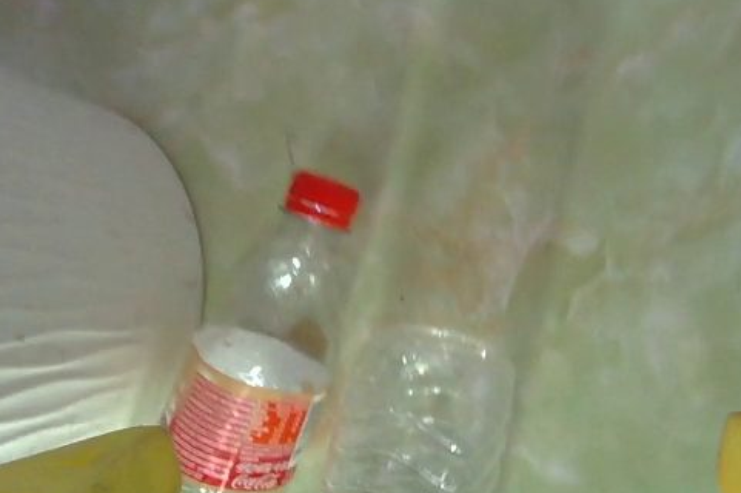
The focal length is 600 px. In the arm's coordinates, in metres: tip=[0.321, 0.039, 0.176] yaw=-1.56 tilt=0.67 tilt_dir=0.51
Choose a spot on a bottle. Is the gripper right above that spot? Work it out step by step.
Bottle: at (241, 413)
Going straight down, the gripper lands at: (588, 353)
Gap right in the image ≈ -0.122 m
Gap up in the image ≈ -0.018 m
Image right, in the arm's axes = (cos(yaw), sin(yaw)) = (cos(-1.56), sin(-1.56)) = (0.011, -1.000)
Image up, in the arm's axes = (-sin(yaw), cos(yaw)) = (1.000, 0.011)
Move = gap right × image right + gap up × image up = -0.122 × (0.011, -1.000) + (-0.018) × (1.000, 0.011) = (-0.019, 0.122) m
Target = tip + move = (0.321, 0.039) + (-0.019, 0.122) = (0.302, 0.161) m
Length of the move = √((-0.019)² + 0.122²) = 0.123 m
Lined up (within 0.02 m)? 0.123 ≥ 0.02, so no
